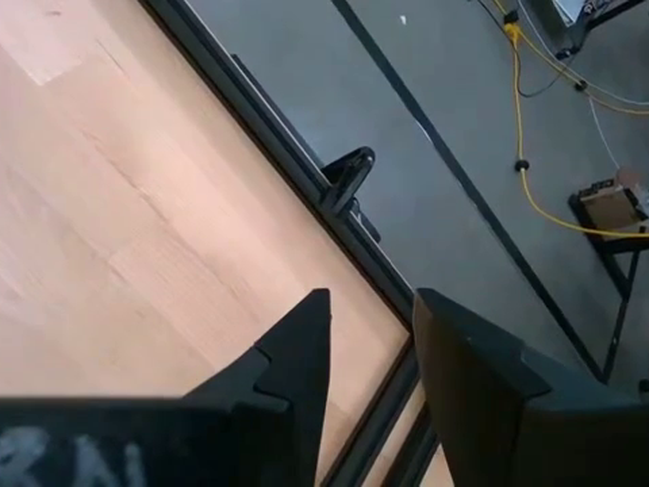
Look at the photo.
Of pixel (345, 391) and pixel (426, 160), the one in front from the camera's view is pixel (345, 391).
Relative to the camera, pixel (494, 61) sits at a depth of 2.2 metres.
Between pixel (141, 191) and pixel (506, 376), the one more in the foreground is pixel (506, 376).
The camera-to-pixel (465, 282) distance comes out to 1.8 metres.
